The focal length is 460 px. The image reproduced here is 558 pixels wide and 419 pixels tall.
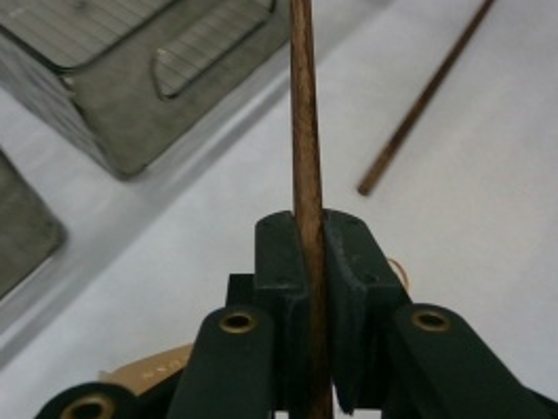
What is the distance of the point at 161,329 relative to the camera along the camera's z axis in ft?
0.635

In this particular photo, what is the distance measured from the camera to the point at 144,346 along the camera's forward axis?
190 millimetres

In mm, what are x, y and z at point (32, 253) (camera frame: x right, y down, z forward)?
(-108, 19, 198)

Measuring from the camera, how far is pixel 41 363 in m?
0.186

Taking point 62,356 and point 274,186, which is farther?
point 274,186

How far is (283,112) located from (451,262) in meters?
0.117

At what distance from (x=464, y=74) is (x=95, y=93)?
202 mm

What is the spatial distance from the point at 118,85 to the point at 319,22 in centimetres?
15.4

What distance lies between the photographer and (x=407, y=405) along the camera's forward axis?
67 millimetres

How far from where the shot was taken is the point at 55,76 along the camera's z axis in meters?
0.168

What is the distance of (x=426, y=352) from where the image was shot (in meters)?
0.063

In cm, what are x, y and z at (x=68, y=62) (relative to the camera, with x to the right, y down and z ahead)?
(-12.6, -8.8, 27.1)

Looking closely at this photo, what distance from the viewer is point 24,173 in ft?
0.767

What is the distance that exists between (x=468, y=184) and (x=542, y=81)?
3.52 inches

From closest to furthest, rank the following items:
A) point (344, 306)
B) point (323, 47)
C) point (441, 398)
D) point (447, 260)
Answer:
point (441, 398), point (344, 306), point (447, 260), point (323, 47)

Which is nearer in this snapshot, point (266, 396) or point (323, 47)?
point (266, 396)

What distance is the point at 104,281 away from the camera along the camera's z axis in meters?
0.205
